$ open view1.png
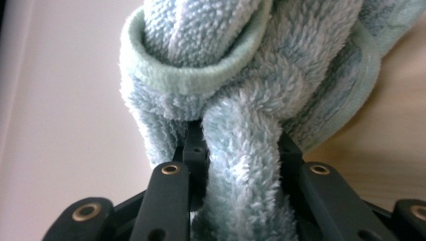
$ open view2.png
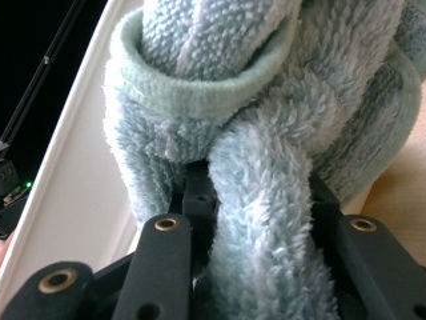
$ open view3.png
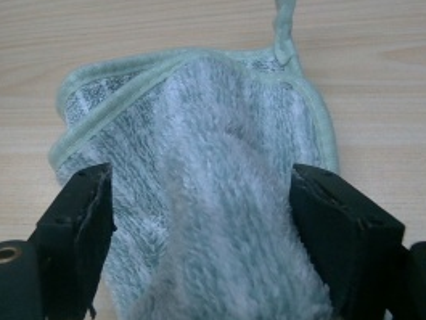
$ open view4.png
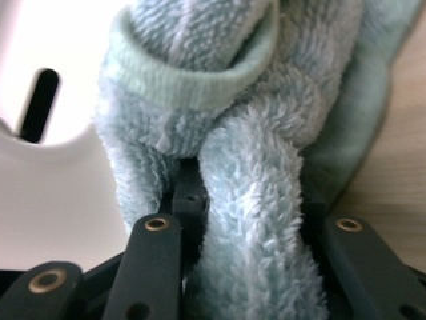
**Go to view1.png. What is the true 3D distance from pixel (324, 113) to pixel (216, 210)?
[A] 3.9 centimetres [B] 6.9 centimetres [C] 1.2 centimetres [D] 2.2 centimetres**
[B]

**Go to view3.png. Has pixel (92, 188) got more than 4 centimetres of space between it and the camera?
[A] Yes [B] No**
[A]

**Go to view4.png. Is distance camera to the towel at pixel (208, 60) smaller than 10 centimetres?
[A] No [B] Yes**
[B]

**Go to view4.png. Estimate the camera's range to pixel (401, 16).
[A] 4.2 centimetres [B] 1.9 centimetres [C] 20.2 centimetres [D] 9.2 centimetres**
[D]

